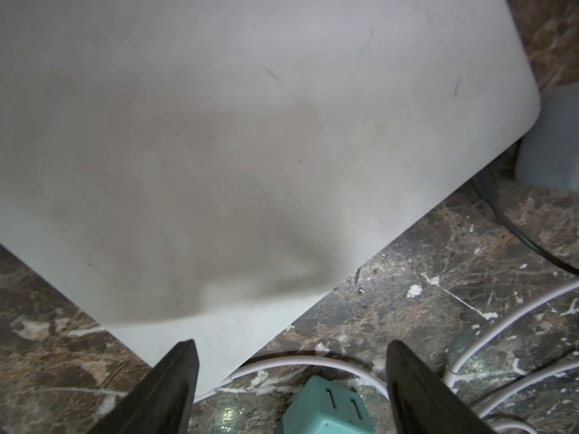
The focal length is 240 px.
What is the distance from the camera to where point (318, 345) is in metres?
0.142

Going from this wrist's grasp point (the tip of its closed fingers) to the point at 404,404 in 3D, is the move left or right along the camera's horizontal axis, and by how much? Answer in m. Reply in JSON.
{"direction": "right", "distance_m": 0.039}

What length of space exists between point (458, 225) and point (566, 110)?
6.1cm

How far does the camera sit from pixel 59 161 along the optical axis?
0.091 m

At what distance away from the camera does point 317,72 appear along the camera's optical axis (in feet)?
0.305

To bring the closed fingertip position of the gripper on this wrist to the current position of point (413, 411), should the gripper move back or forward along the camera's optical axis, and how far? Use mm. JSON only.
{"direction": "back", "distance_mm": 18}

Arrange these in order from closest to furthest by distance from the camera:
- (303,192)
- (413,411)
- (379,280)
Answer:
(413,411)
(303,192)
(379,280)

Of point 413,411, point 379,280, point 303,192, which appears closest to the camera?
point 413,411

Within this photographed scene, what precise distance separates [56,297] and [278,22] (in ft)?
0.501

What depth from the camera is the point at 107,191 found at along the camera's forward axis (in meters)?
0.095

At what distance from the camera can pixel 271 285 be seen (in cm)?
11.4

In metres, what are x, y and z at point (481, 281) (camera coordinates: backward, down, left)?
(-0.143, 0.036, -0.112)

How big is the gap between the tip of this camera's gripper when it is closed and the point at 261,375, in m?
0.062

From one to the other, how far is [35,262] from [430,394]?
149 millimetres

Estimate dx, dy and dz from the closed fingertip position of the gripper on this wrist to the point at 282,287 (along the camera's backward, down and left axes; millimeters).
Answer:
(-20, -19, 3)

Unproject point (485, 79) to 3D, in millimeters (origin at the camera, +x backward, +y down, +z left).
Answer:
(-101, -54, -81)

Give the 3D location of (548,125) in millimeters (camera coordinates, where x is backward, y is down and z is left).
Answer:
(-111, -39, -118)

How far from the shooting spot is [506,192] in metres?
0.130

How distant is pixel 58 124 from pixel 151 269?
0.199ft

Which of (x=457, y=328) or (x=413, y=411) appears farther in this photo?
(x=457, y=328)

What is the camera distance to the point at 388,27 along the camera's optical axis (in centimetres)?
9.2

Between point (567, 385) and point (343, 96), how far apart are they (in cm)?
24.9

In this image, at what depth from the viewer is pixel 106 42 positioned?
0.084 m

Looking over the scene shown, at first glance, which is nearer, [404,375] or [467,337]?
[404,375]

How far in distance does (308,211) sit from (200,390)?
4.03 inches

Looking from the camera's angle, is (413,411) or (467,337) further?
(467,337)

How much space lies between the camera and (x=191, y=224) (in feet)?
0.335
